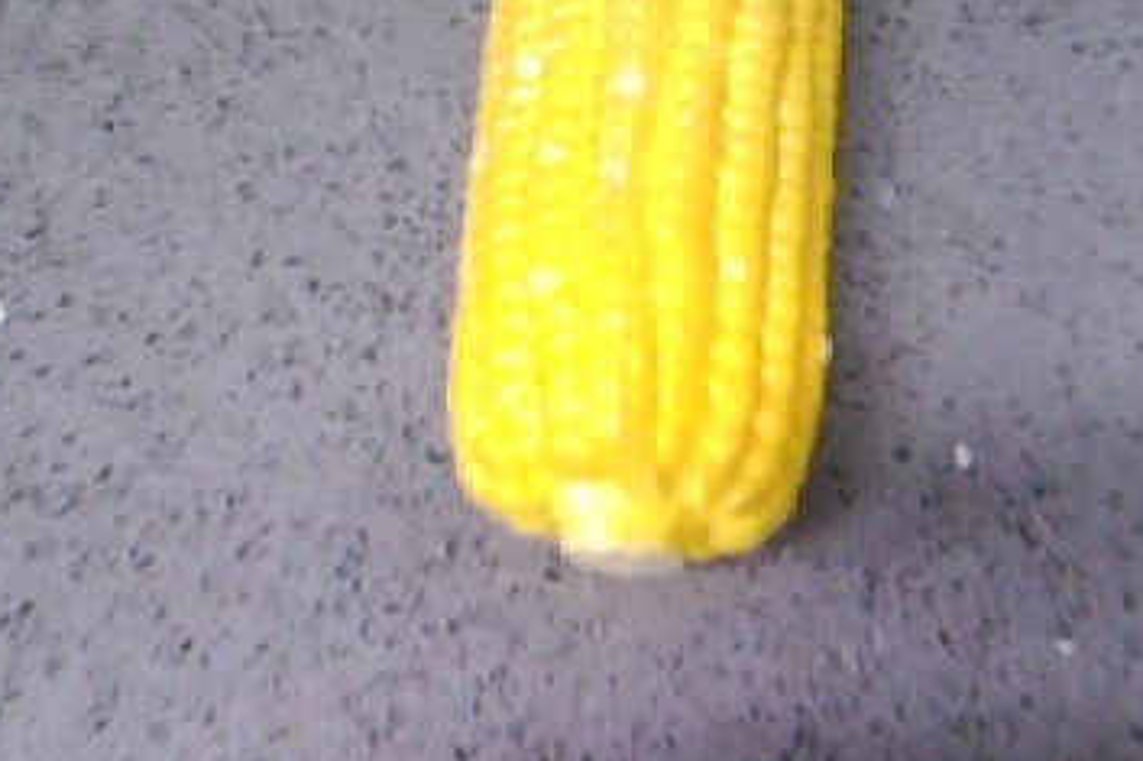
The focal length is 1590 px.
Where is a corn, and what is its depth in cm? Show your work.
Location: (649, 221)
Endpoints: (469, 181), (831, 197)
Size in the image = √((831 − 469)² + (197 − 181)²) = 362 px
Physical size ≈ 5.0 cm
Depth = focal length × physical size / size in the image = 1590 × 5.0 / 362 = 22.0 cm
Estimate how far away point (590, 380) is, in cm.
20.0
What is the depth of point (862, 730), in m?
0.235
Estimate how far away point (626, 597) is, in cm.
24.0
